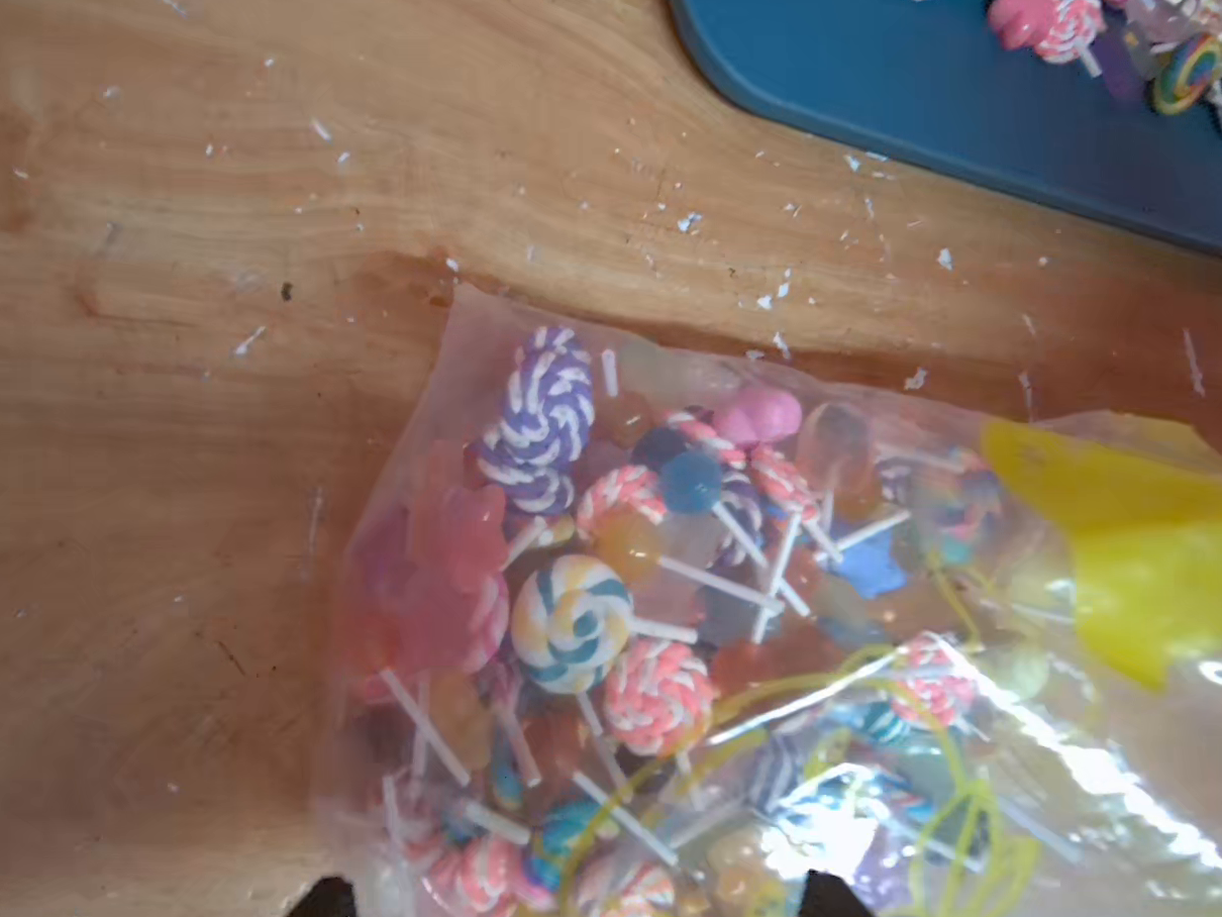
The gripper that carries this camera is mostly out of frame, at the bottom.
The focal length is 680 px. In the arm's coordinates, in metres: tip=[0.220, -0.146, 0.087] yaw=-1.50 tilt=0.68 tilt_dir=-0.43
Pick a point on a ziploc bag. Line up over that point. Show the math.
Ziploc bag: at (751, 626)
Where the gripper would land: (492, 820)
Offset right in the image ≈ 0.053 m
Offset up in the image ≈ 0.036 m
Image right, in the arm's axes = (cos(yaw), sin(yaw)) = (cos(-1.50), sin(-1.50)) = (0.071, -0.997)
Image up, in the arm's axes = (-sin(yaw), cos(yaw)) = (0.997, 0.071)
Move = offset right * image right + offset up * image up = 0.053 * (0.071, -0.997) + 0.036 * (0.997, 0.071) = (0.040, -0.050) m
Goal = tip + move = (0.220, -0.146) + (0.040, -0.050) = (0.260, -0.196) m
Distance to move = sqrt(0.040^2 + (-0.050)^2) = 0.064 m
Lined up to begin with (within 0.02 m)? 0.064 >= 0.02, so no
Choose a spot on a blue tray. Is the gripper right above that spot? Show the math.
Blue tray: at (893, 75)
Where the gripper would land: (492, 820)
Offset right in the image ≈ 0.142 m
Offset up in the image ≈ 0.206 m
Image right, in the arm's axes = (cos(yaw), sin(yaw)) = (cos(-1.50), sin(-1.50)) = (0.071, -0.997)
Image up, in the arm's axes = (-sin(yaw), cos(yaw)) = (0.997, 0.071)
Move = offset right * image right + offset up * image up = 0.142 * (0.071, -0.997) + 0.206 * (0.997, 0.071) = (0.215, -0.127) m
Goal = tip + move = (0.220, -0.146) + (0.215, -0.127) = (0.435, -0.273) m
Distance to move = sqrt(0.215^2 + (-0.127)^2) = 0.250 m
Lined up (within 0.02 m)? 0.250 >= 0.02, so no
